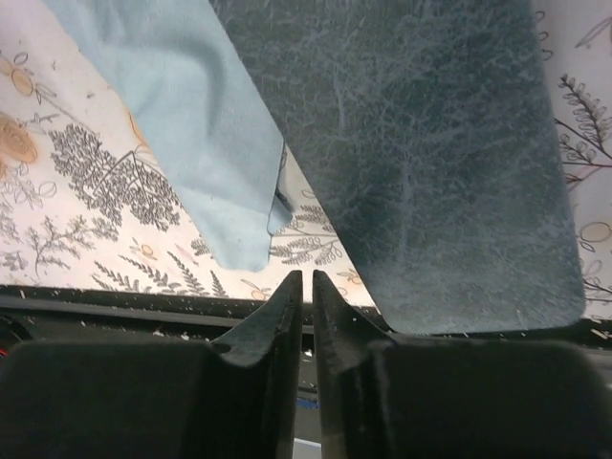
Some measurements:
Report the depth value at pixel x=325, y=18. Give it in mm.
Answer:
86 millimeters, roughly.
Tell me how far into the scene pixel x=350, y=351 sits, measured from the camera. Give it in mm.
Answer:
71 millimeters or so.
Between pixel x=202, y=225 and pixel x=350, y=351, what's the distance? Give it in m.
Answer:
Roughly 0.139 meters.
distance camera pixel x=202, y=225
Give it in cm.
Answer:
Pixel x=202, y=225 sits about 19.2 centimeters away.
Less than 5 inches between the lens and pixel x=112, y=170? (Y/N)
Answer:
N
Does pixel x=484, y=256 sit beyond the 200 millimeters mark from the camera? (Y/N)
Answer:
N
